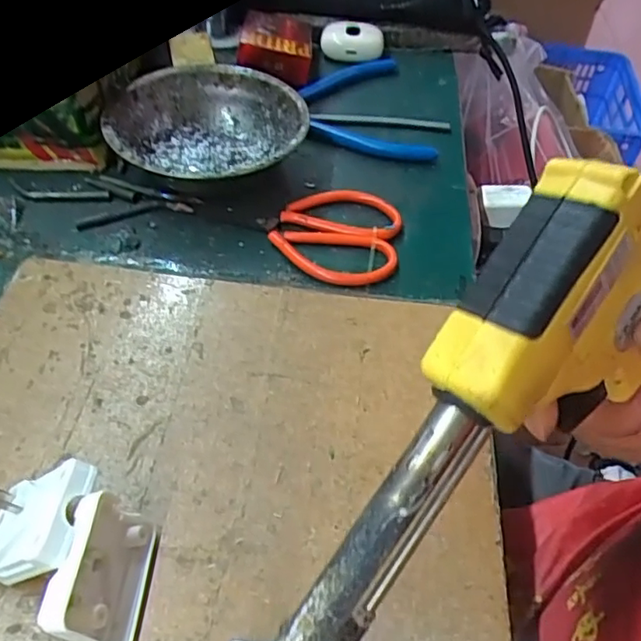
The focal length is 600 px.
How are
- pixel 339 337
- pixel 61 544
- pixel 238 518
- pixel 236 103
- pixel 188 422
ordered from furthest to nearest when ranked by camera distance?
pixel 236 103 → pixel 339 337 → pixel 188 422 → pixel 238 518 → pixel 61 544

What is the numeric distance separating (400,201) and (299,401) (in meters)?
0.168

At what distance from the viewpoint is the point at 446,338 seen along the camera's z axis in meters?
0.173

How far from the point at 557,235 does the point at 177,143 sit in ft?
0.942

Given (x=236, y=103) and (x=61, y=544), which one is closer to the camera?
(x=61, y=544)

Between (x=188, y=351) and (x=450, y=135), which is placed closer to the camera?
(x=188, y=351)

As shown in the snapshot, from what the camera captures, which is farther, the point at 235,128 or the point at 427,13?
the point at 427,13

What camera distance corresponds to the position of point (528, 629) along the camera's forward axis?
0.301 metres

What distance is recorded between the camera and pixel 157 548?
9.40 inches

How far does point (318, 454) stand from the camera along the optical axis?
0.272 meters

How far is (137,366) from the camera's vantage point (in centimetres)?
29.8

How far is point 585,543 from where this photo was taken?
330 millimetres

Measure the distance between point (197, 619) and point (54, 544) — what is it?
2.42 inches

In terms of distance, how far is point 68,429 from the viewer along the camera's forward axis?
0.272m

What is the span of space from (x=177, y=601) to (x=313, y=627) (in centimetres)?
9.0

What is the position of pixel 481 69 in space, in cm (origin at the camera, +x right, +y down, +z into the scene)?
(14.9, -23.2, 54.9)

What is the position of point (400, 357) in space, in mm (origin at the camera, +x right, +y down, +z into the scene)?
(42, 19, 312)

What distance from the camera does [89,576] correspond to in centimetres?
21.7

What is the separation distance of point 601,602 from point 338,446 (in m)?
0.133

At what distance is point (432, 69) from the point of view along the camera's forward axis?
50.8 cm

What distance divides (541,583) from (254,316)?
209 millimetres

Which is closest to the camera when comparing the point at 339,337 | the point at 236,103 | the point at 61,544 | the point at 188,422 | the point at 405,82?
the point at 61,544

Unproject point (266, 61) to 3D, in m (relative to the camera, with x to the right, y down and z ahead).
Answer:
(-0.041, -0.197, 0.453)
